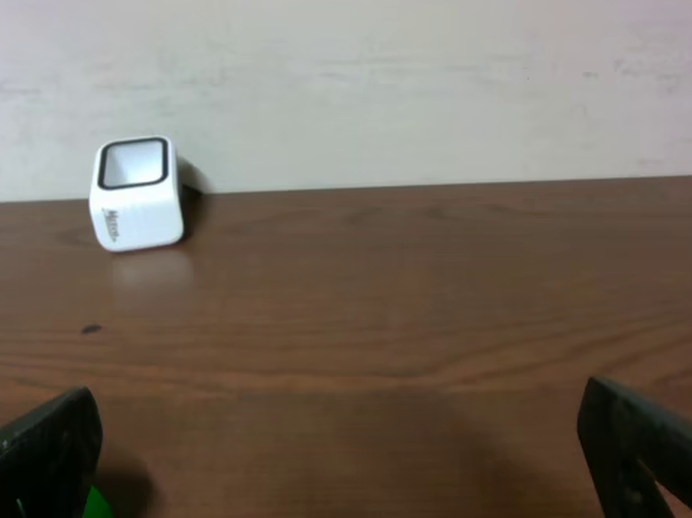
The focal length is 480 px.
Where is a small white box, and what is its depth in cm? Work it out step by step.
Pixel: (137, 187)
Endpoints: (90, 200), (180, 188)
Span in the image = √((180 - 90)² + (200 - 188)²) = 91 px
Real span ≈ 8.7 cm
Distance from the camera = focal length × real span / span in the image = 480 × 8.7 / 91 = 45.9 cm
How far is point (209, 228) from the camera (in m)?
0.53
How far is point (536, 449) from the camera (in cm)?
27.3
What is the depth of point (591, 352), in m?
0.34
